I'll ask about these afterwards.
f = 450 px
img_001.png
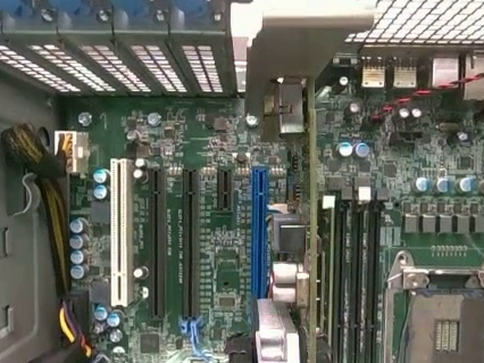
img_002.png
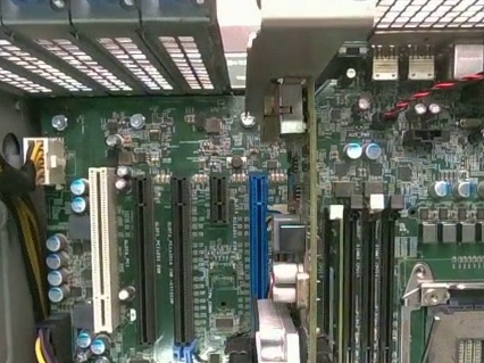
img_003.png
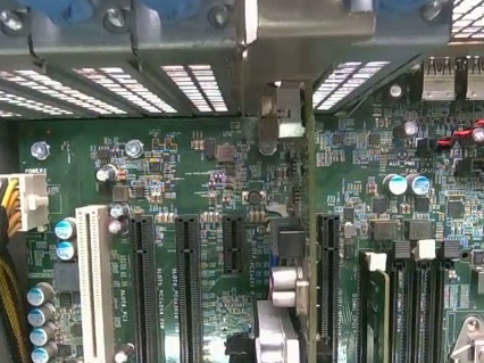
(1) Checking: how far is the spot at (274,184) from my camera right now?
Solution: 19.9 centimeters.
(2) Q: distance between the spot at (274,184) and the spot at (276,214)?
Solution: 1.4 centimeters.
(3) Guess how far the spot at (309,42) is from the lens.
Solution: 8.9 centimeters.
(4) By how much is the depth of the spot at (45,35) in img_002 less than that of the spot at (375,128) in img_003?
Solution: 5.3 centimeters.
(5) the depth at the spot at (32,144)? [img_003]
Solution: 20.2 centimeters.
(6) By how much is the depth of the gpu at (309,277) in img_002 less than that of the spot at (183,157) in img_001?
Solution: 14.9 centimeters.
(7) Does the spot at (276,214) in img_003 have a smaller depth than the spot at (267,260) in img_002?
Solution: Yes.
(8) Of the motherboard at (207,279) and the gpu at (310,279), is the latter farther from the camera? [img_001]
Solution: No.
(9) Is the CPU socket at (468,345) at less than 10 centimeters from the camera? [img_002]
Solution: No.
